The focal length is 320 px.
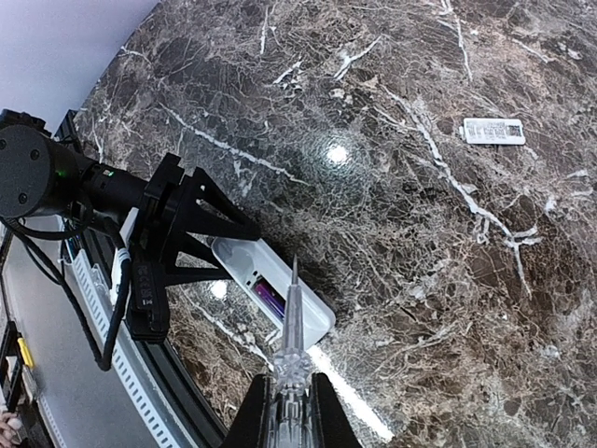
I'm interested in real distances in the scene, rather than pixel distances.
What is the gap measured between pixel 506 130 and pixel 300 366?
0.256 m

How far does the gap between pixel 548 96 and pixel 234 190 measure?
331mm

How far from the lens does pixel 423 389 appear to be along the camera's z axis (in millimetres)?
226

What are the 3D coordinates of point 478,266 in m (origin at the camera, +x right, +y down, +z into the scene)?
(0.152, 0.033, 0.224)

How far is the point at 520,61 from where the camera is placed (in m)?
0.223

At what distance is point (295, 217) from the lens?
300 mm

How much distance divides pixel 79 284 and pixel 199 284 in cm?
27.0

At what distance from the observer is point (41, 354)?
0.498 meters

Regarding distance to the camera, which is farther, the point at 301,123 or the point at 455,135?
the point at 301,123

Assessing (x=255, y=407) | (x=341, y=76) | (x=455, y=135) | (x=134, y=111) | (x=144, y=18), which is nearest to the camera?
(x=255, y=407)

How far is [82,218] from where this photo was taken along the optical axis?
0.222m

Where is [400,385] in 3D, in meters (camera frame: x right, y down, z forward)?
(0.093, 0.134, 0.235)

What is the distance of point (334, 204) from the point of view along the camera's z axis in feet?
0.935

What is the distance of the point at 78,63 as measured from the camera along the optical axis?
508 millimetres

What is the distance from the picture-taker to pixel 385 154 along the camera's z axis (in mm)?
271

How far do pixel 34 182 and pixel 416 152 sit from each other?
0.286 metres

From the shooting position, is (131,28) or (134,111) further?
(131,28)

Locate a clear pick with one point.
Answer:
(291, 309)
